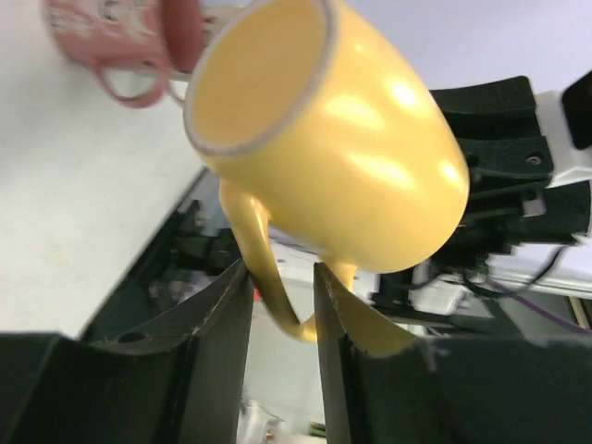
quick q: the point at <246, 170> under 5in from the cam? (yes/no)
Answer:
Yes
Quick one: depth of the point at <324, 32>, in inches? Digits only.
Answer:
3.7
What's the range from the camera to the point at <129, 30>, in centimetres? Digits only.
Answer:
31.2
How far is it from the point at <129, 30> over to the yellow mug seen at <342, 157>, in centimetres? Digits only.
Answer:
29.8
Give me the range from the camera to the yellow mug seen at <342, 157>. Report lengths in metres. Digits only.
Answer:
0.106
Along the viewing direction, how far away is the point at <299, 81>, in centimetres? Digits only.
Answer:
9.5
